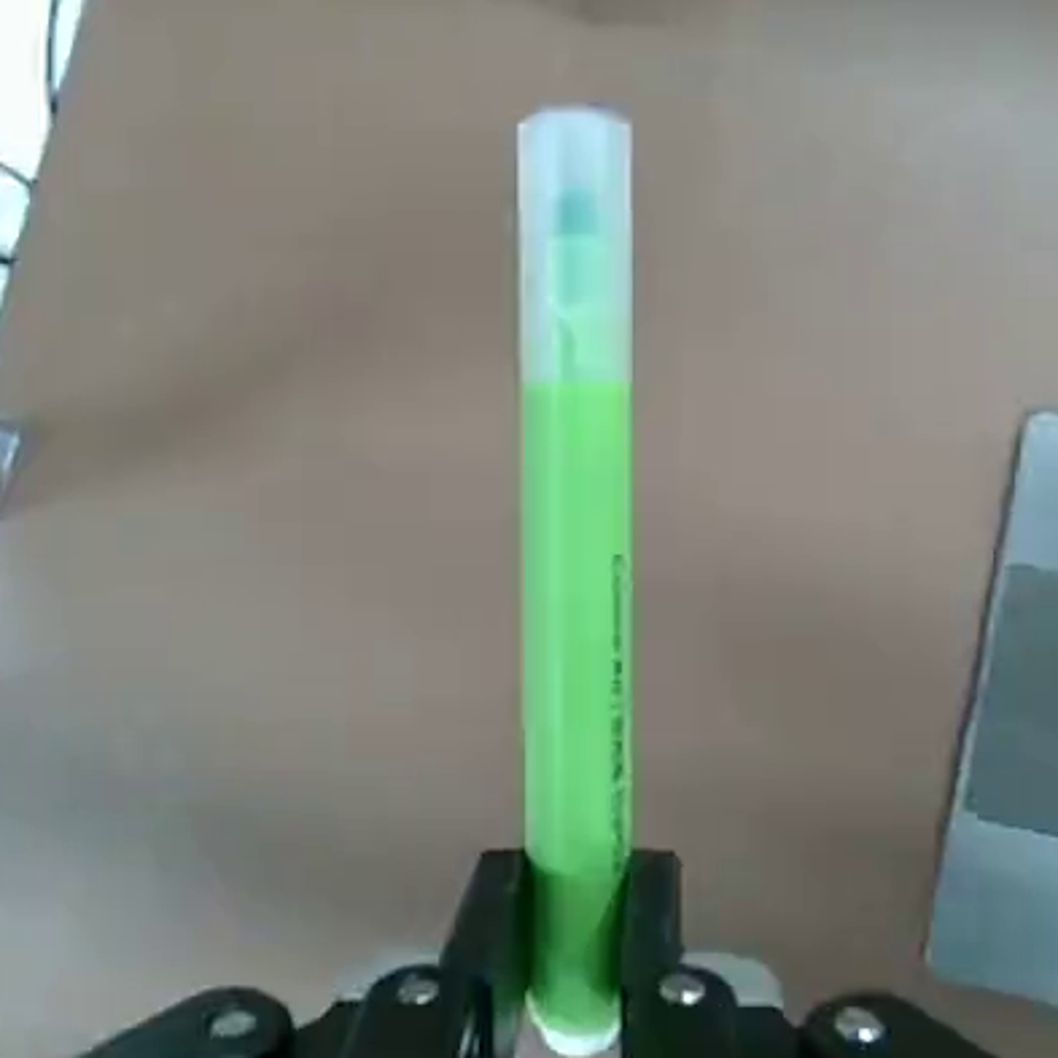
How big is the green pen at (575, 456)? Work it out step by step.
Actual span ≈ 12.9 cm
Opposite edges: (573, 108), (580, 1053)
Span in pixels = √((580 - 573)² + (1053 - 108)²) = 945 px
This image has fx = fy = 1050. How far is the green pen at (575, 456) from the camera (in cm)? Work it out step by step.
Distance from the camera = focal length × actual span / span in pixels = 1050 × 12.9 / 945 = 14.3 cm
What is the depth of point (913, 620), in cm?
56.1
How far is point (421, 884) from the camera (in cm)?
57.2
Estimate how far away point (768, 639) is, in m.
0.57
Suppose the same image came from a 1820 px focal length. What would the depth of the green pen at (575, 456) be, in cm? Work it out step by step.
Distance from the camera = focal length × actual span / span in pixels = 1820 × 12.9 / 945 = 24.8 cm
